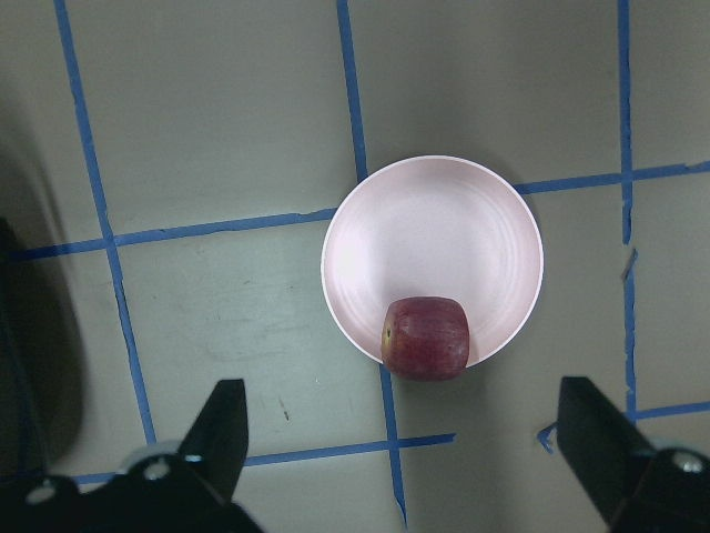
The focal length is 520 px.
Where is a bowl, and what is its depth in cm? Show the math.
Position in the image: (435, 224)
Edges: (322, 255), (543, 264)
Apparent size = sqrt((543 - 322)**2 + (264 - 255)**2) = 221 px
Real size ~ 19.5 cm
Depth = focal length * real size / apparent size = 520 * 19.5 / 221 = 45.9 cm
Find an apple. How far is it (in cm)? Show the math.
Position in the image: (425, 330)
Edges: (382, 338), (468, 338)
Apparent size = 468 - 382 = 86 px
Real size ~ 7.2 cm
Depth = focal length * real size / apparent size = 520 * 7.2 / 86 = 43.5 cm
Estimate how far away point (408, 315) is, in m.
0.42
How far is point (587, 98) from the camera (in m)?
0.46
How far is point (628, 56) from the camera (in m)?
0.45
